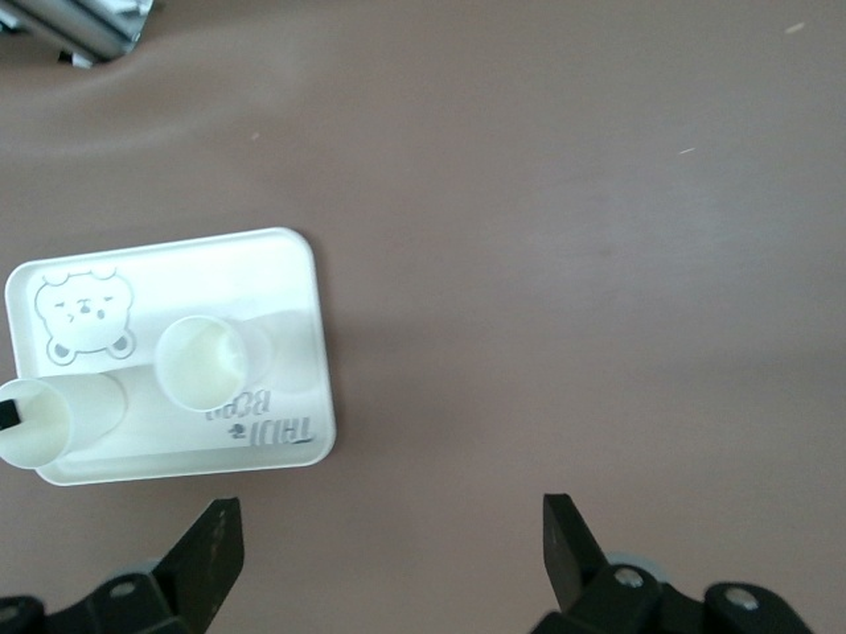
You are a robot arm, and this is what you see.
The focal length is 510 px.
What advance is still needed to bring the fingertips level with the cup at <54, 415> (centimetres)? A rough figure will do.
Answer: The cup at <54, 415> is 25 centimetres ahead.
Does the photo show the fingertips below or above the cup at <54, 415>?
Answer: In the photo, the fingertips are below the cup at <54, 415>.
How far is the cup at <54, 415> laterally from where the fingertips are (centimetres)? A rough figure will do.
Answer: For the cup at <54, 415>: 29 centimetres left.
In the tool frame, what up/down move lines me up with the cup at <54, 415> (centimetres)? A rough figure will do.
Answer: Go 5 centimetres down.
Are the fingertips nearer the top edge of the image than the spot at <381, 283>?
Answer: No.
